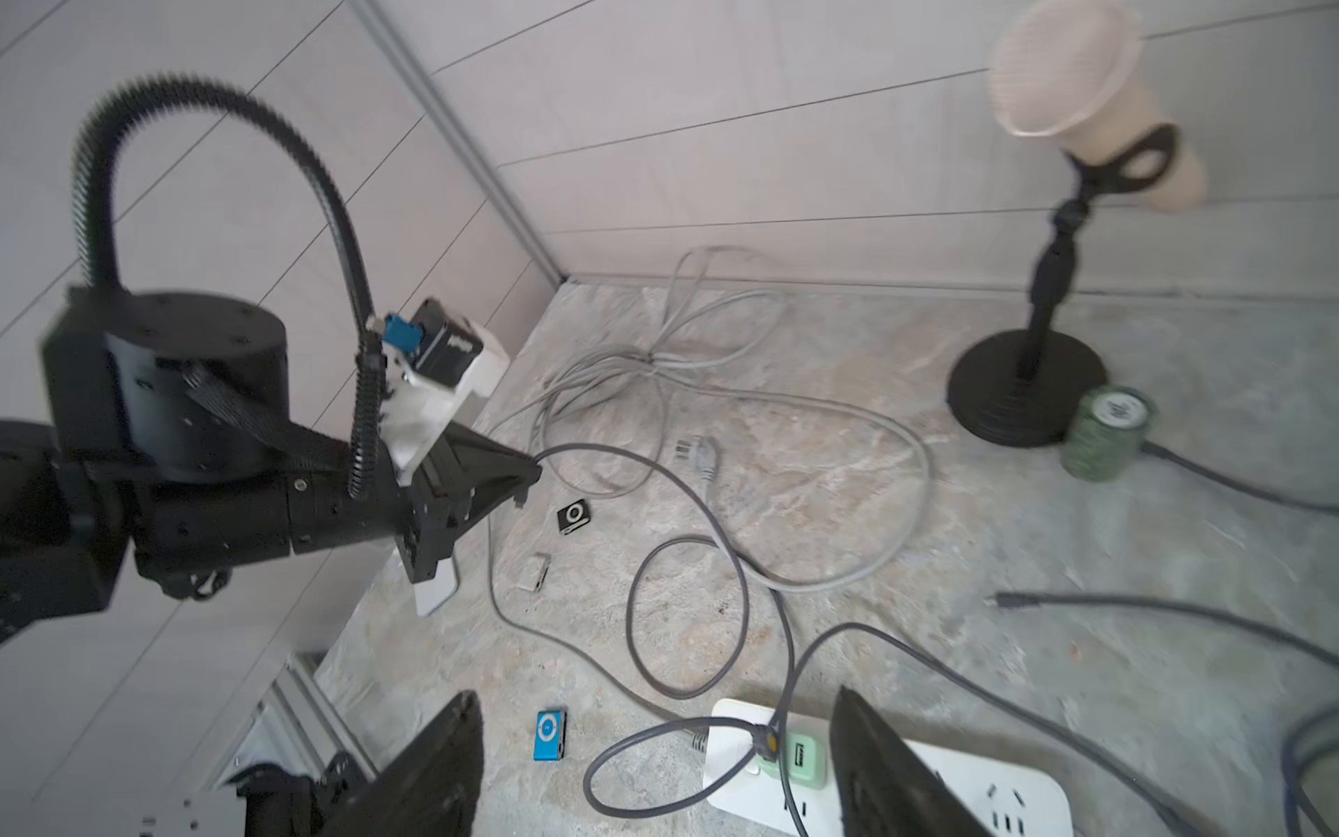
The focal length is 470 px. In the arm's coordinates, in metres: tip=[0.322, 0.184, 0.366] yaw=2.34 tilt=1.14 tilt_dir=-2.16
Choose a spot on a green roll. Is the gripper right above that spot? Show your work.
Green roll: at (1104, 434)
Where the gripper would land: (847, 787)
Offset right in the picture ≈ 0.225 m
Offset up in the picture ≈ 0.190 m
Picture right, in the arm's axes = (cos(yaw), sin(yaw)) = (cos(2.34), sin(2.34)) = (-0.696, 0.718)
Picture up, in the arm's axes = (-sin(yaw), cos(yaw)) = (-0.718, -0.696)
Move = offset right × picture right + offset up × picture up = 0.225 × (-0.696, 0.718) + 0.190 × (-0.718, -0.696) = (-0.293, 0.029) m
Target = tip + move = (0.322, 0.184) + (-0.293, 0.029) = (0.029, 0.213) m
Length of the move = √((-0.293)² + 0.029²) = 0.294 m
Lined up (within 0.02 m)? 0.294 ≥ 0.02, so no
